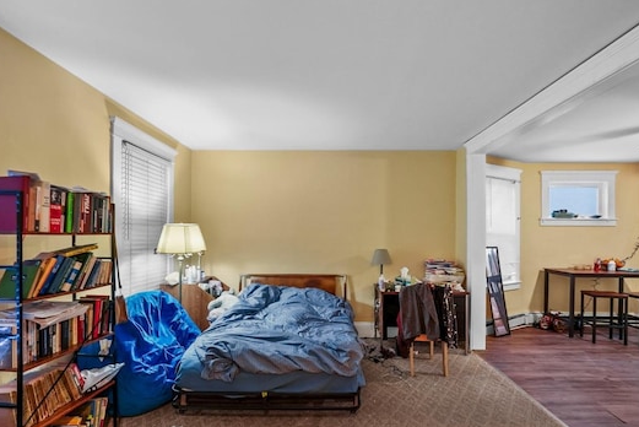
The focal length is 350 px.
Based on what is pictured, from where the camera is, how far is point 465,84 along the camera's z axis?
2823mm

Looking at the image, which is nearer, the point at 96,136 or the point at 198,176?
the point at 96,136

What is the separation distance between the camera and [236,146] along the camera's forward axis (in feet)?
15.7

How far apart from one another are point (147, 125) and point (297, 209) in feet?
6.90

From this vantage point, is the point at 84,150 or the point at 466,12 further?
the point at 84,150

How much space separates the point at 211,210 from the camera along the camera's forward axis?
16.3 feet

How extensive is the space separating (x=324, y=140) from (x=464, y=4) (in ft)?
8.88

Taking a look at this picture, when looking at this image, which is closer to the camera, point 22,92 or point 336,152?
point 22,92

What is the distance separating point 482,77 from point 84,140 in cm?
317

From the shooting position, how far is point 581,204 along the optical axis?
557 cm

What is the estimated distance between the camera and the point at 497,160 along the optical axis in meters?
5.23

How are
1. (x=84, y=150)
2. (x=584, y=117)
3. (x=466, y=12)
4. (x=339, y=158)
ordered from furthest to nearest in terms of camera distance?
(x=339, y=158) → (x=584, y=117) → (x=84, y=150) → (x=466, y=12)

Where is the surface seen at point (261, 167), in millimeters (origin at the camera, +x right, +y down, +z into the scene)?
(-815, -639, 4977)

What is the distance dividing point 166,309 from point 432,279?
3.20 metres

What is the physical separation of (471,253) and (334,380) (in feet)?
8.87

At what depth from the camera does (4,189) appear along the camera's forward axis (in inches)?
70.4

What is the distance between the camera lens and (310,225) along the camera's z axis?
4931mm

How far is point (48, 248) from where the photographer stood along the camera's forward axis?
2.44 metres

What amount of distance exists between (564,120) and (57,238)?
4.69 m

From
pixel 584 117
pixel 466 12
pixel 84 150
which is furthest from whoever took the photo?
pixel 584 117

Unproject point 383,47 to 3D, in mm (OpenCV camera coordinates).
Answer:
(406, -1052, 2282)

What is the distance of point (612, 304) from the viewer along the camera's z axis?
483 centimetres

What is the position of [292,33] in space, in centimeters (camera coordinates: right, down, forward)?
(-16, -106, 214)
